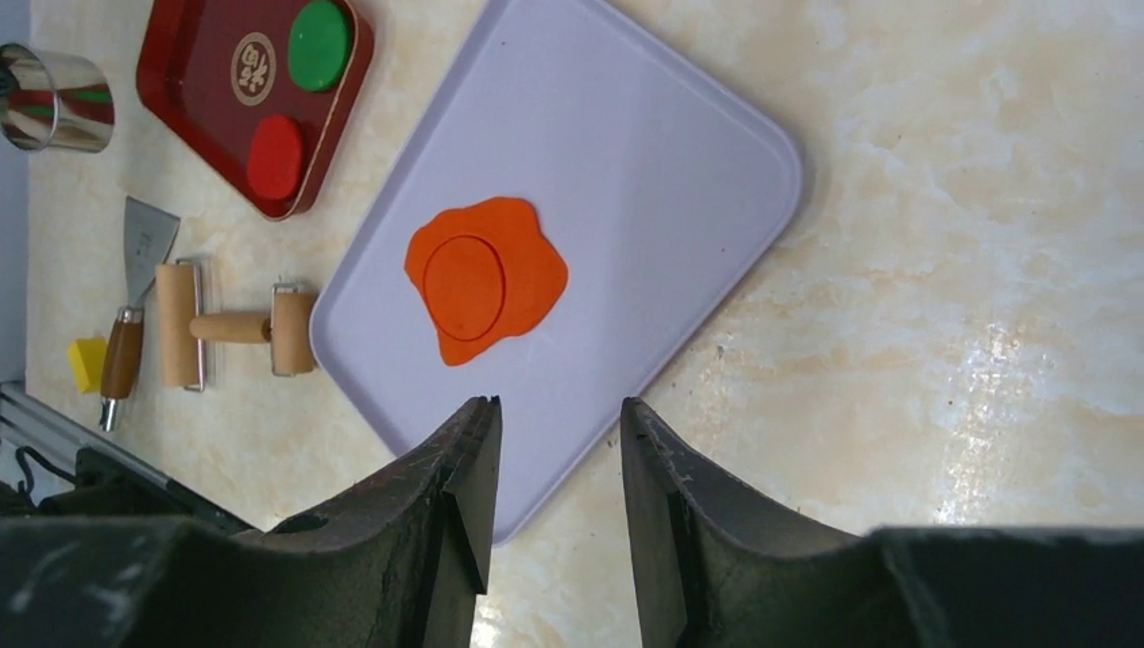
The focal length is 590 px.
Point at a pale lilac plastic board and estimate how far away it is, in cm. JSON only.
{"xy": [578, 122], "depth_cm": 33.4}
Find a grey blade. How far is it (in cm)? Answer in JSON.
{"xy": [149, 223], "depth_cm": 54.0}
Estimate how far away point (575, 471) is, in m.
0.353
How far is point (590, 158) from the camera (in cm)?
33.2
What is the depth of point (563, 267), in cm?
34.3
